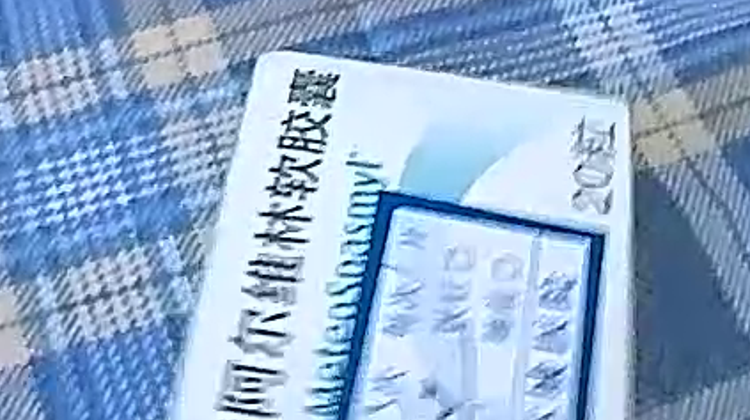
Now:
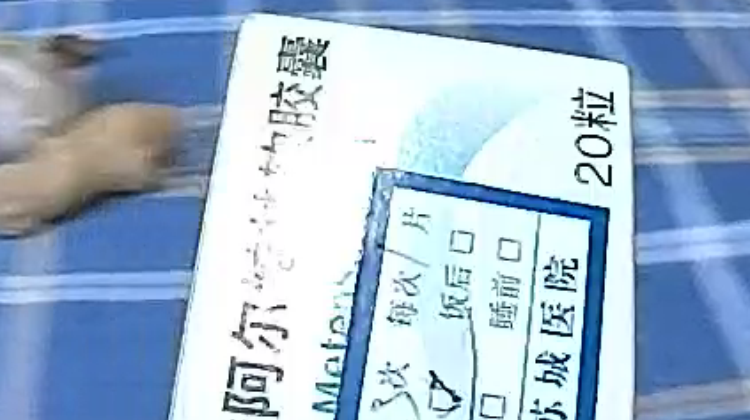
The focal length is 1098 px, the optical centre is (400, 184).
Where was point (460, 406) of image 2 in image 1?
moved
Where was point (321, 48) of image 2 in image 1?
moved
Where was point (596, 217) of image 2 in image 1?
moved
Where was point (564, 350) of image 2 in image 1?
moved
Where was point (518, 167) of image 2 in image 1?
moved
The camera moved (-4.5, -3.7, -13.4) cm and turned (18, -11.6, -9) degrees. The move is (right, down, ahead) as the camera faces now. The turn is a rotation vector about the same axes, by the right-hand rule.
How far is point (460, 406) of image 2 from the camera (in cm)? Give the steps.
In image 1: it moved, so can't triangulate
Depth by eye ≈ 11.4 cm
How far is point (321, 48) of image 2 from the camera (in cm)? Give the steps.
In image 1: it moved, so can't triangulate
Depth by eye ≈ 13.2 cm
